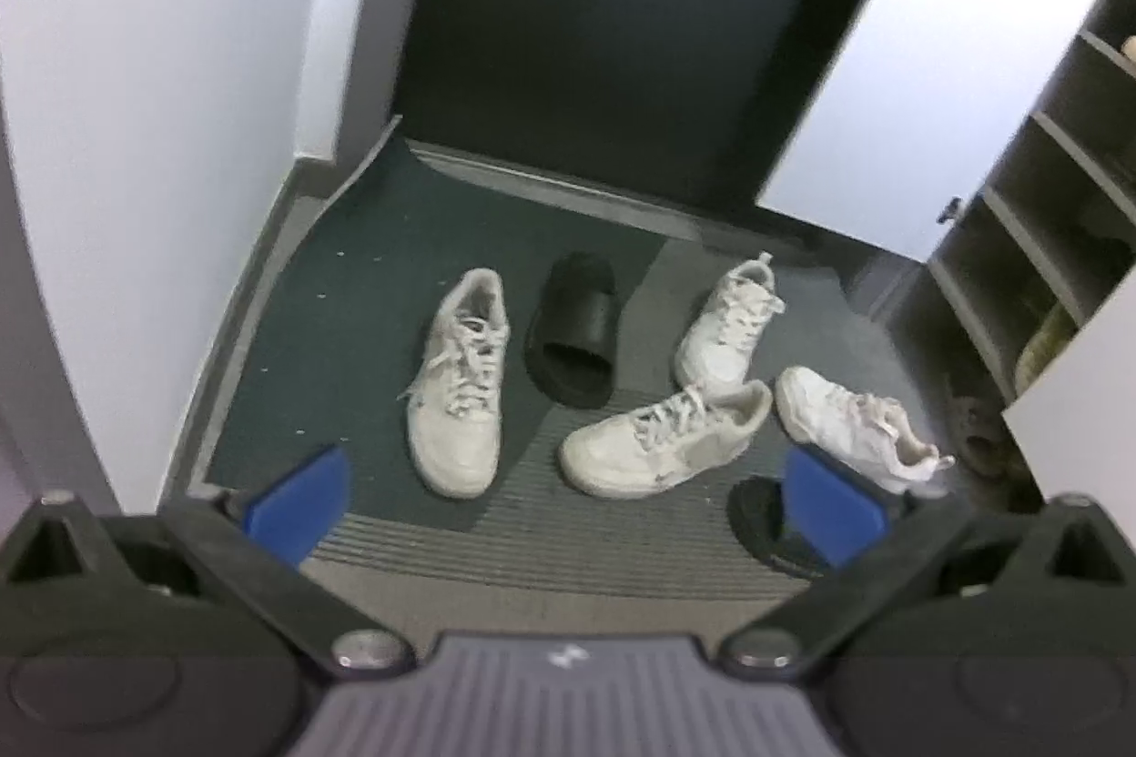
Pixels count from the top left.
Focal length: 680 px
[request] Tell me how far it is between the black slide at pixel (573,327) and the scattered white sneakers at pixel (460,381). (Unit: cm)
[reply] 21.1 centimeters.
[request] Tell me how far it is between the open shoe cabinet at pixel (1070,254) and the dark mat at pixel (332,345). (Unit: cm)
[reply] 117.7 centimeters.
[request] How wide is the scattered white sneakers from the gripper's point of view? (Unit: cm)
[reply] 10.0 centimeters.
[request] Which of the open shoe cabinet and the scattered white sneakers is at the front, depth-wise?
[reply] The scattered white sneakers.
